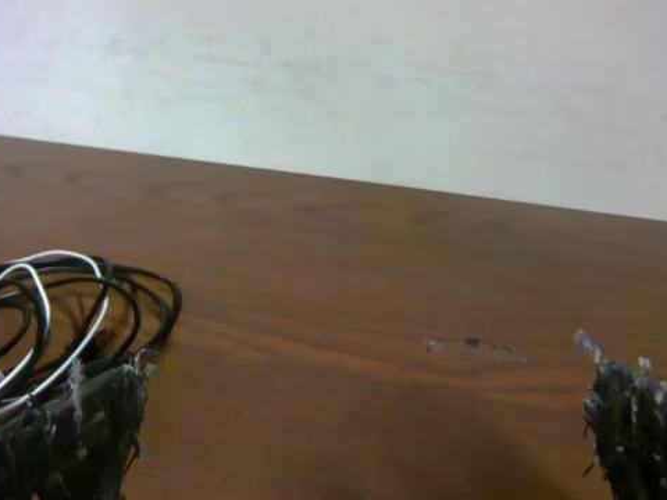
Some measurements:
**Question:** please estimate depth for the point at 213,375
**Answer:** 32.1 cm

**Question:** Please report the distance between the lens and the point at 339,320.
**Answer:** 37.7 cm

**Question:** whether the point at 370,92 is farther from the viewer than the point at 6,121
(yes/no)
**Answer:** no

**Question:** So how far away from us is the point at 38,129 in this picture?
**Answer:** 69.0 cm

